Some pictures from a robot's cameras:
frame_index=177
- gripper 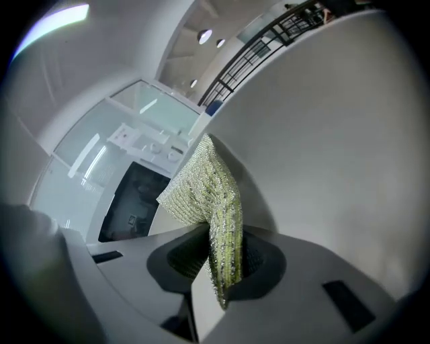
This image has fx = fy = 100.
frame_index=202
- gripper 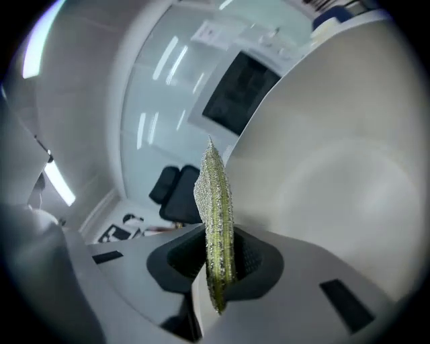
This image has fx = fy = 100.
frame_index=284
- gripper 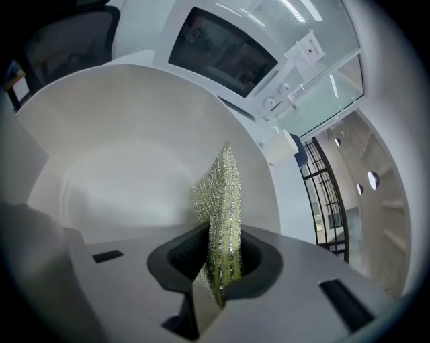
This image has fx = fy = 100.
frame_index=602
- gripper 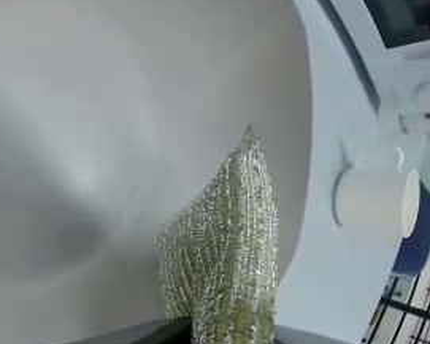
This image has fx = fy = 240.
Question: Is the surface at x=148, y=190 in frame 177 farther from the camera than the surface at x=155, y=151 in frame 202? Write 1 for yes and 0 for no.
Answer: 0

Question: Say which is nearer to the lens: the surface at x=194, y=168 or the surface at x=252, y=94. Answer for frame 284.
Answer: the surface at x=194, y=168

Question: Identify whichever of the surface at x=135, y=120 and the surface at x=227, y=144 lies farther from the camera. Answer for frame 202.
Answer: the surface at x=135, y=120

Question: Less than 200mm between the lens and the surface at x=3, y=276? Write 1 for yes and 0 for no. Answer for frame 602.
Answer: 1

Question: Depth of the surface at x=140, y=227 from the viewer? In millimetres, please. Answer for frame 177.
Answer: 230mm

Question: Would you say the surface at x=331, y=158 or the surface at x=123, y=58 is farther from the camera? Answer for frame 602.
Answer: the surface at x=331, y=158

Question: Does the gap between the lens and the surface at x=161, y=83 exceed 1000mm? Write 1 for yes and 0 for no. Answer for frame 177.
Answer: 1

